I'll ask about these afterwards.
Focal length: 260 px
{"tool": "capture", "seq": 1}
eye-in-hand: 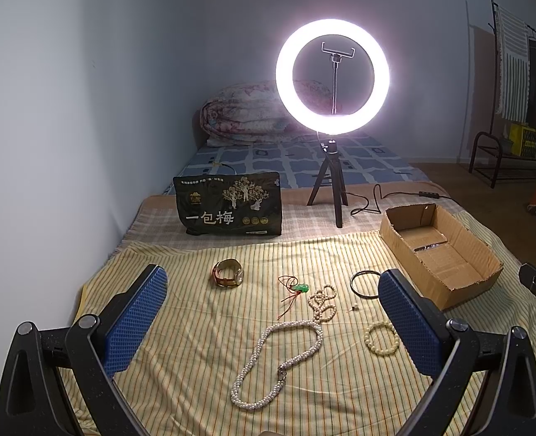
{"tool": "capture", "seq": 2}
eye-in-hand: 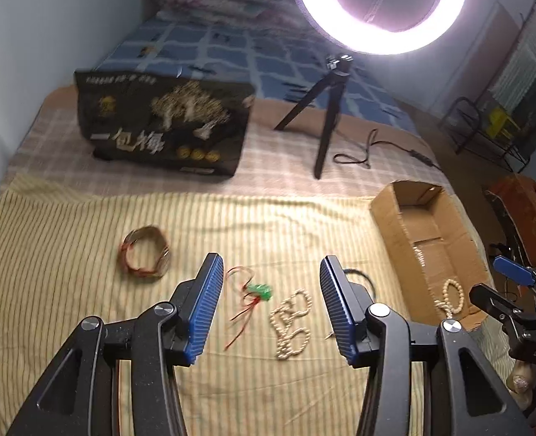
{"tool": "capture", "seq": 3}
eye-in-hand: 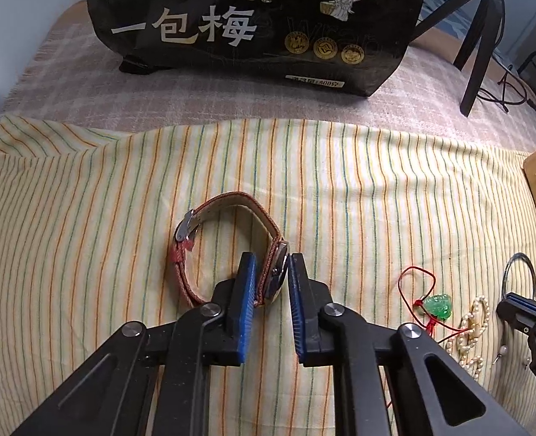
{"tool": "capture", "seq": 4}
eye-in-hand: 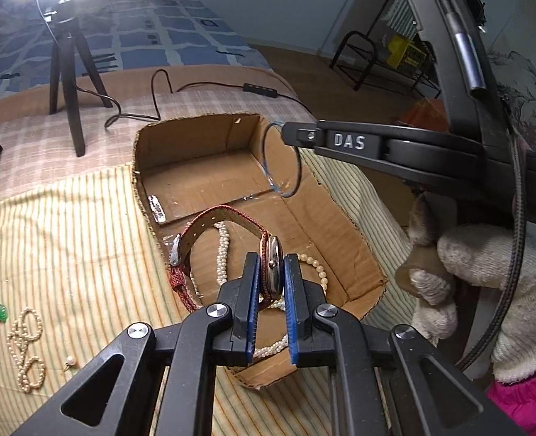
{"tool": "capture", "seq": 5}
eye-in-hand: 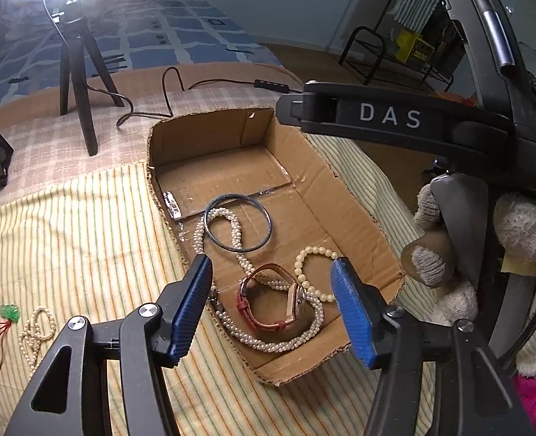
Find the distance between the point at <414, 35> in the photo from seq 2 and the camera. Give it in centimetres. 25.4 cm
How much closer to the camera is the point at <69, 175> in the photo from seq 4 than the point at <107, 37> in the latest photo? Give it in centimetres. 25.5 cm
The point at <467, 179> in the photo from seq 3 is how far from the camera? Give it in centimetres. 16.7 cm
